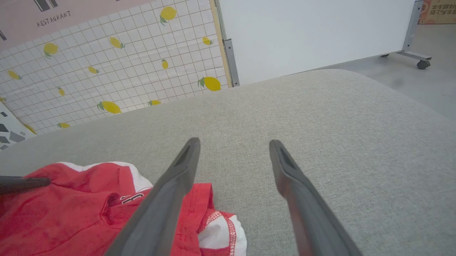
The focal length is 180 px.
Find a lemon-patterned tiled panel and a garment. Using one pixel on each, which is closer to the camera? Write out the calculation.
Lemon-patterned tiled panel: pixel (107, 71), depth ~ 86.8 cm
Garment: pixel (89, 206), depth ~ 17.5 cm
Comparison: 17.5 < 86.8
Answer: garment
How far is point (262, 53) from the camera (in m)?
1.010
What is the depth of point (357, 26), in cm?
96.6
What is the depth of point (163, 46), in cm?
82.3
